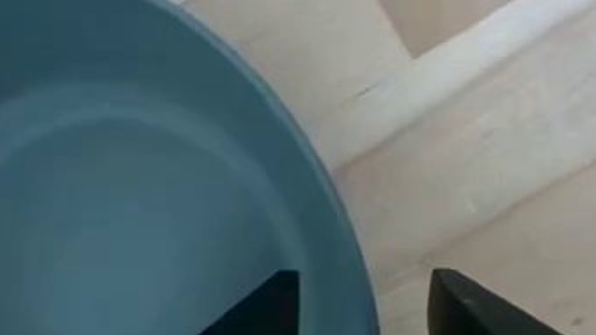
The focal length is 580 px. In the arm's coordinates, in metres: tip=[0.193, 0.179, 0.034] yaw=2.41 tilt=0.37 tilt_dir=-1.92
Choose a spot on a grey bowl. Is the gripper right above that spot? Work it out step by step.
Grey bowl: at (38, 183)
Where the gripper would land: (376, 265)
Error right in the picture ≈ -0.096 m
Error up in the picture ≈ 0.023 m
Picture right, in the arm's axes = (cos(yaw), sin(yaw)) = (cos(2.41), sin(2.41)) = (-0.744, 0.668)
Picture up, in the arm's axes = (-sin(yaw), cos(yaw)) = (-0.668, -0.744)
Move = error right × picture right + error up × picture up = -0.096 × (-0.744, 0.668) + 0.023 × (-0.668, -0.744) = (0.056, -0.081) m
New position = tip + move = (0.193, 0.179) + (0.056, -0.081) = (0.249, 0.098) m
Distance to move = √(0.056² + (-0.081)²) = 0.098 m
Lined up (within 0.02 m)? 0.098 ≥ 0.02, so no
